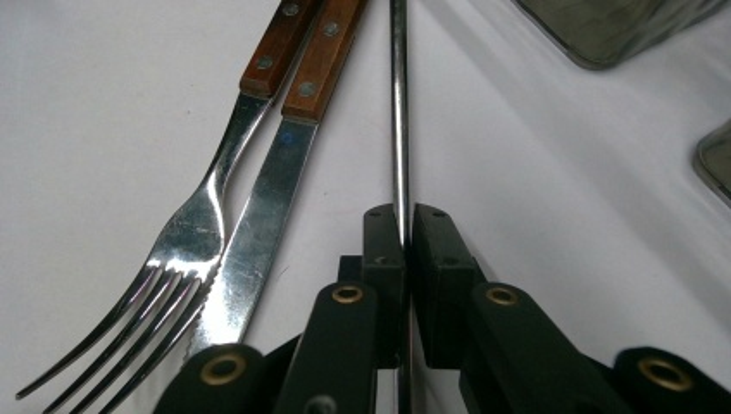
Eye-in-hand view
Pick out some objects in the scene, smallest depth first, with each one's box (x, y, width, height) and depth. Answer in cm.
knife with wooden handle: [155, 0, 212, 414]; 6.6 cm
fork with wooden handle: [16, 0, 305, 412]; 11.1 cm

